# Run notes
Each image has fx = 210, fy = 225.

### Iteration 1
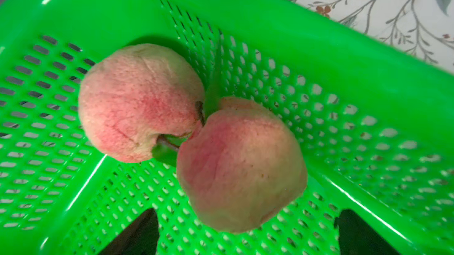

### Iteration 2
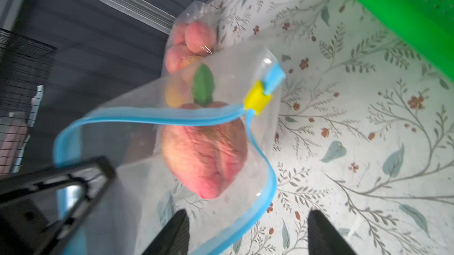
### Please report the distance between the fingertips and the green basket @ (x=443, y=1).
0.260 m

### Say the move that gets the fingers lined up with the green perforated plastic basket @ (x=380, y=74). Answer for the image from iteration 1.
0.043 m to the right, 0.064 m up

